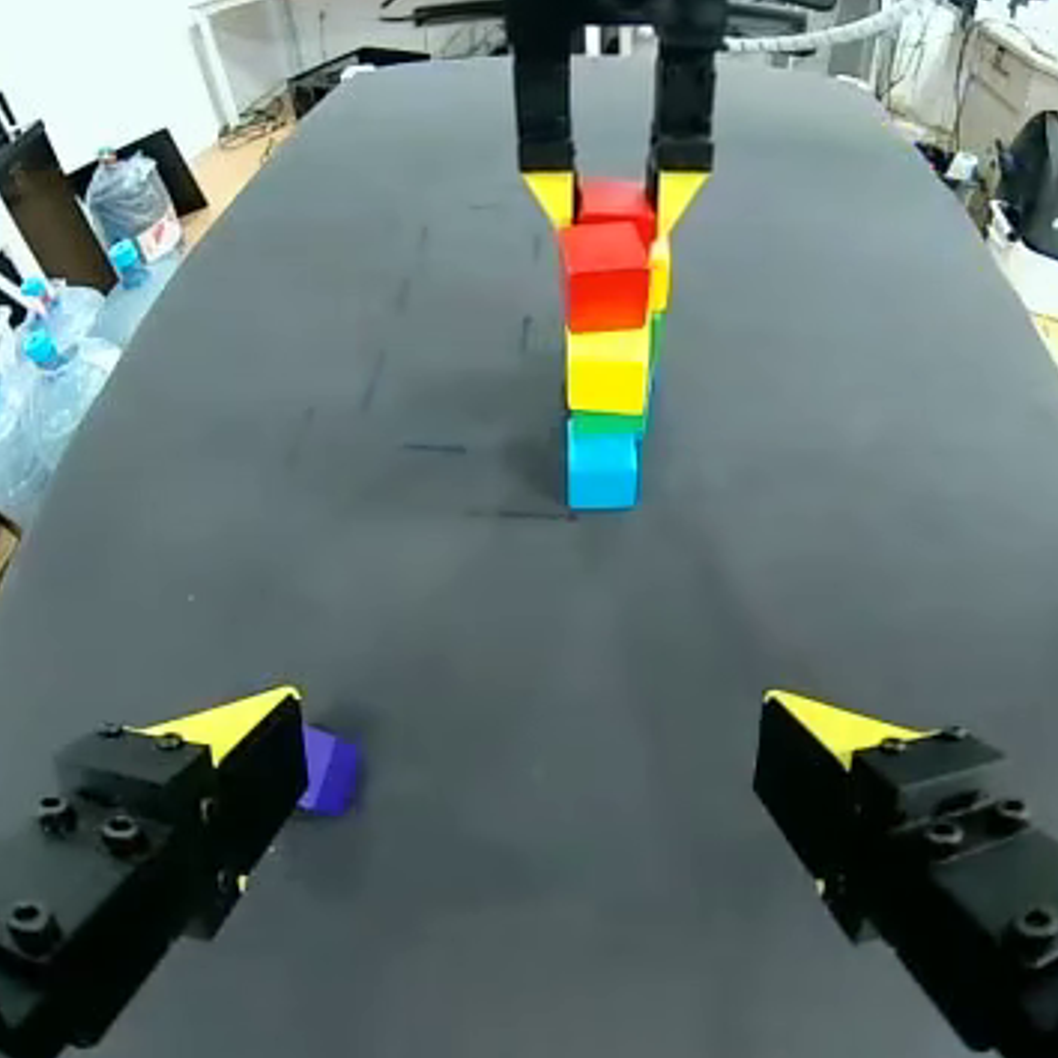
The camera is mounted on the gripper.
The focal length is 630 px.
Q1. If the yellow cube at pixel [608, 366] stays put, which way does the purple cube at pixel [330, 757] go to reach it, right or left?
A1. right

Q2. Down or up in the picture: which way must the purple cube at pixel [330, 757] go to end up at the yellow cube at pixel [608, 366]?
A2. up

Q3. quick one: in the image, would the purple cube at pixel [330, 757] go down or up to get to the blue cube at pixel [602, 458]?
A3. up

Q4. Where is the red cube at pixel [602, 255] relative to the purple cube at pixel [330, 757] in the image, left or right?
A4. right

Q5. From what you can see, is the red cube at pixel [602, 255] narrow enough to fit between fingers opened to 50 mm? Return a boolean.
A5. true

